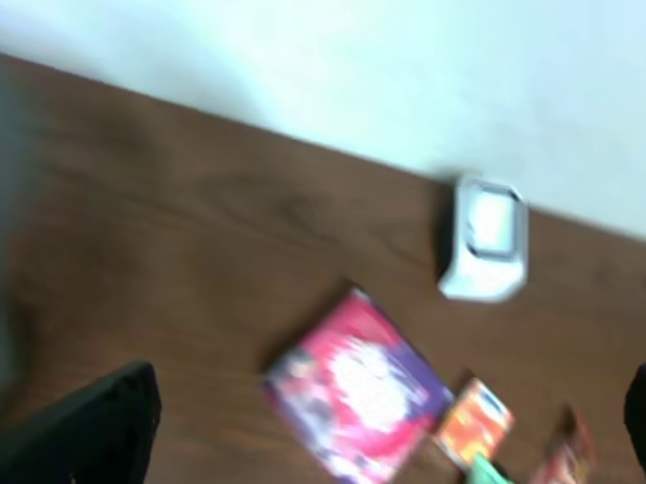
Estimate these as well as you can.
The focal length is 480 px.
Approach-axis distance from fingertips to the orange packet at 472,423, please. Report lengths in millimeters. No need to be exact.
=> 264 mm along the approach axis.
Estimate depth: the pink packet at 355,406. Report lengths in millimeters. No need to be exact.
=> That's 402 mm.
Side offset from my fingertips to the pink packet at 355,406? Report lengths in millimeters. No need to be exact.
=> Estimate: 29 mm left.
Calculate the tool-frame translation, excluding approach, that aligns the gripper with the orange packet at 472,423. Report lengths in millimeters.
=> Go 81 mm right and 318 mm down.
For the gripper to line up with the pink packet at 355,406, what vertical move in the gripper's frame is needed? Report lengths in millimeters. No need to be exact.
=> Move 246 mm down.
